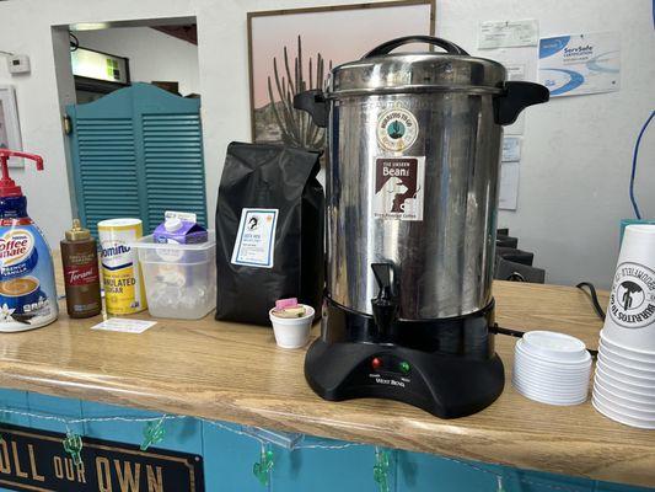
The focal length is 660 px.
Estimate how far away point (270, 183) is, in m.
1.100
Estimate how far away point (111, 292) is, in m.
1.178
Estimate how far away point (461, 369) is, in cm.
88.7
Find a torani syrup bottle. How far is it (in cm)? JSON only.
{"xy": [81, 272], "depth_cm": 114.4}
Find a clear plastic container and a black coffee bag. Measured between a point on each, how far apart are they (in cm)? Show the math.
Clear plastic container: pixel (178, 277), depth ≈ 115.6 cm
Black coffee bag: pixel (268, 231), depth ≈ 109.2 cm
Difference in the image plane ≈ 18.1 cm
Depth difference = 115.6 - 109.2 = 6.4 cm
Straight-line distance = sqrt(difference in the image plane^2 + depth difference^2) = sqrt(18.1^2 + 6.4^2) = 19.2 cm
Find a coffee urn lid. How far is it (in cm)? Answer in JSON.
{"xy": [417, 71], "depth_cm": 84.0}
